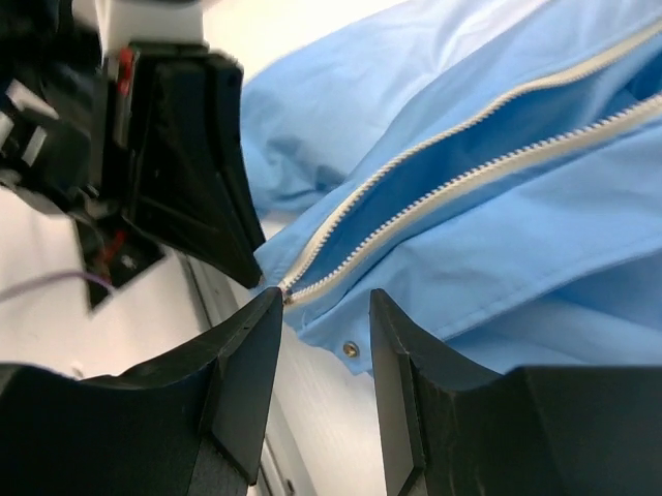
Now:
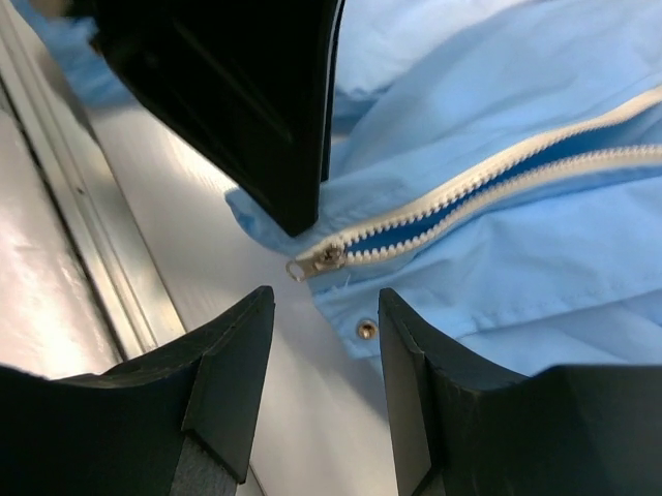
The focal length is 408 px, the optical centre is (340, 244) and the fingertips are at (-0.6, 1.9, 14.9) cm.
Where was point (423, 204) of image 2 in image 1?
[313, 245]
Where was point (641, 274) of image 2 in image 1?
[541, 272]
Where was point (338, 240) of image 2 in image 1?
[283, 285]
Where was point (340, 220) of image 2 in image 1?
[277, 271]
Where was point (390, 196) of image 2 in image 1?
[294, 247]
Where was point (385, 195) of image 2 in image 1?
[291, 247]
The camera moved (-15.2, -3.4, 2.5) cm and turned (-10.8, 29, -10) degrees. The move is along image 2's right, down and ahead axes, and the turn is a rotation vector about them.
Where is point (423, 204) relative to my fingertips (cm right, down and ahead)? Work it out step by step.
Match in image 1: (313, 245)
Lens distortion: small
With the camera's turn undone = (313, 245) rotated by (10.8, -29, 10) degrees = (83, 132)
Shift in x = 83 - 423 = -340 px
Pixels from centre = 83 - 340 = -257 px
Depth = (focal length * move right - pixels from centre * move ahead) / shift = (408 * (-15.2) - (-257) * 2.5) / (-340) = (-6201.6 - (-642.5)) / (-340) = -5559.1 / (-340) = 16.4 cm
Right of the camera = (x - centre x) * depth / focal length = (423 - 340) * 16.4 / 408 = 3.3 cm
Down from the camera = (y - centre y) * depth / focal length = (204 - 244) * 16.4 / 408 = -1.6 cm
Offset = (right, down, depth) - fingertips = (3.3, -1.6, 16.4) - (-0.6, 1.9, 14.9) = (3.9, -3.5, 1.5) cm
Between the fingers? no
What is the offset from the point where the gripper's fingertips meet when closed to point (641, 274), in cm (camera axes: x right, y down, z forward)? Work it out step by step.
Match in image 1: (541, 272)
Lens distortion: small
With the camera's turn undone = (541, 272) rotated by (10.8, -29, 10) degrees = (320, 209)
Shift in x = 320 - 641 = -321 px
Pixels from centre = 320 - 340 = -20 px
Depth = (focal length * move right - pixels from centre * move ahead) / shift = (408 * (-15.2) - (-20) * 2.5) / (-321) = (-6201.6 - (-50)) / (-321) = -6151.6 / (-321) = 19.2 cm
Right of the camera ~ 14.4 cm
Down from the camera ~ 1.4 cm
Offset = (right, down, depth) - fingertips = (14.4, 1.4, 19.2) - (-0.6, 1.9, 14.9) = (15.0, -0.5, 4.3) cm
Between the fingers? no
